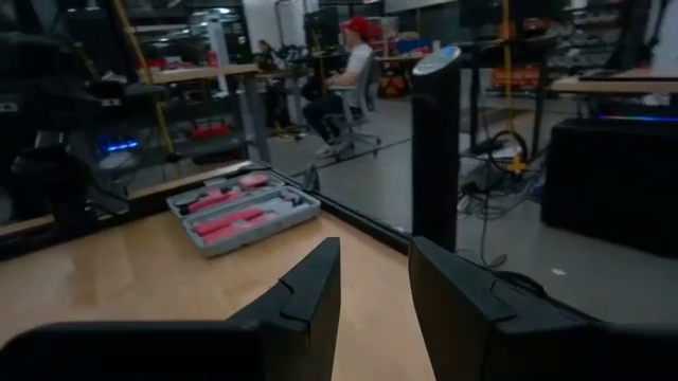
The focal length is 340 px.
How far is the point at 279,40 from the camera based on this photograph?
15.706 feet

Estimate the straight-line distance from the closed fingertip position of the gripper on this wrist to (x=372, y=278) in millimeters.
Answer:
315

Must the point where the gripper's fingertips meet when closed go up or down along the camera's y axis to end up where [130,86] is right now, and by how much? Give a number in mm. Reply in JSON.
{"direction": "up", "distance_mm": 182}

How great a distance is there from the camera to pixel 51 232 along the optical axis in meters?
0.575

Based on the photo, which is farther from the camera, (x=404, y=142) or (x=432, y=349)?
(x=404, y=142)

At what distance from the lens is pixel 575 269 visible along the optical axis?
1580 mm

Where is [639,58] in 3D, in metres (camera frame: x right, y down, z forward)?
(1.895, -0.855, 2.170)

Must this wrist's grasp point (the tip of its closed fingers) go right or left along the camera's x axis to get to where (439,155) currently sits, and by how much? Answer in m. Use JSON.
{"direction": "right", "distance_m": 0.262}

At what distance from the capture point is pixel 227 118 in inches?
128.75

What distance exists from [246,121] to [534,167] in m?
2.455

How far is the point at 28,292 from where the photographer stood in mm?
451

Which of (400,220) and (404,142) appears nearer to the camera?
(400,220)

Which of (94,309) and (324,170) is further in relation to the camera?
(324,170)

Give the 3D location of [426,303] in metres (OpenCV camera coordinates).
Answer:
(0.021, 0.028, 0.087)

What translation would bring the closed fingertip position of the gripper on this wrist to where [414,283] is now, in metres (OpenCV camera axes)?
(0.010, 0.007, -0.013)

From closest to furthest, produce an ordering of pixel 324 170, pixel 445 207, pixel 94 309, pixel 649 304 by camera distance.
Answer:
1. pixel 94 309
2. pixel 445 207
3. pixel 649 304
4. pixel 324 170

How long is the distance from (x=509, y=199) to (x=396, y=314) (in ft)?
7.221

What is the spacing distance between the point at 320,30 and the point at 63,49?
405.5 centimetres

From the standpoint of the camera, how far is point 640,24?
218.8cm

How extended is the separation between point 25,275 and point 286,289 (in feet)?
2.035

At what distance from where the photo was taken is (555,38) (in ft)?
7.222

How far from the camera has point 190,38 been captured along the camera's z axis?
12.765 ft

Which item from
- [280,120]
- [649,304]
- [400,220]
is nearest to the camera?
[649,304]

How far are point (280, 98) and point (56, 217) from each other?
13.192 ft

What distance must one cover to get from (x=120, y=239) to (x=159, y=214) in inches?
3.64

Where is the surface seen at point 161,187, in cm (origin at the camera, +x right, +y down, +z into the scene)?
(-38.9, -1.0, 73.8)

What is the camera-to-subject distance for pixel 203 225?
0.534 m
